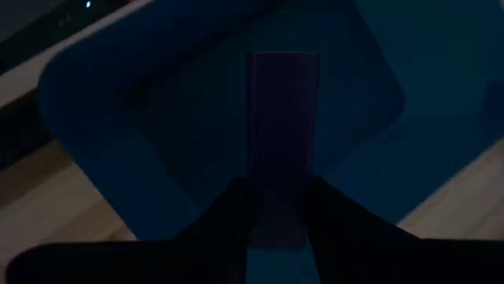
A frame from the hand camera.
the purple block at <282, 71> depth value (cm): 8.5
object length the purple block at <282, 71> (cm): 7.2
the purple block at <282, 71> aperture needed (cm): 2.4
